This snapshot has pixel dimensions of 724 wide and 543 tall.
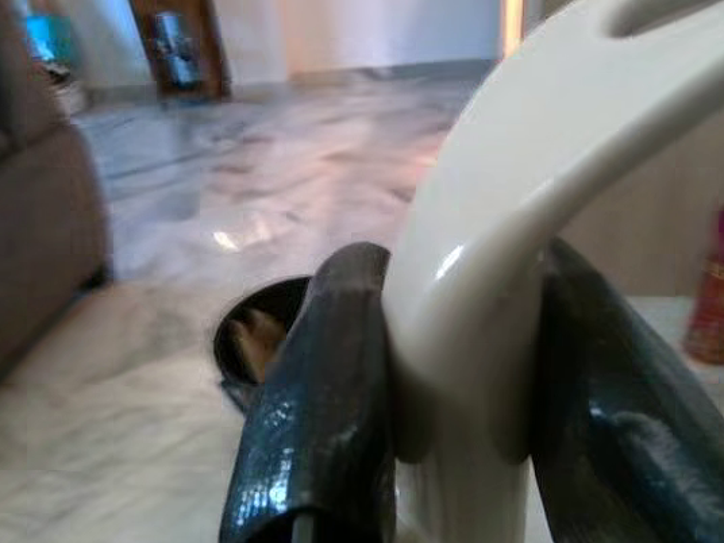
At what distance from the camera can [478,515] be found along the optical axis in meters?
0.081

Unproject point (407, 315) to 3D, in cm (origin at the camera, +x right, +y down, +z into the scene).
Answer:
(0.5, 0.5, 6.6)

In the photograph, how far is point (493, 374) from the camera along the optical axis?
0.215ft

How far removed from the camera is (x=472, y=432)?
0.071m

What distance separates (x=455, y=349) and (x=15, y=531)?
1163 millimetres

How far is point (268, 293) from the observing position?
0.984m

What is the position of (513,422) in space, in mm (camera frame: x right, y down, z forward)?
(20, 20, 71)

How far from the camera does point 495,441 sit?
0.237 ft

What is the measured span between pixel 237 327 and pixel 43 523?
486 mm

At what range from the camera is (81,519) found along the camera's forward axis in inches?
37.68

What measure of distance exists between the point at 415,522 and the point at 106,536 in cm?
102.9

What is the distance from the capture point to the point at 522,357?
6.7 centimetres

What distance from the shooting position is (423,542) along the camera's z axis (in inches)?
3.30

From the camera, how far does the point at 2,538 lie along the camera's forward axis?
3.117ft

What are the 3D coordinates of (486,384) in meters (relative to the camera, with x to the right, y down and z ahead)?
(0.015, 0.014, 0.066)
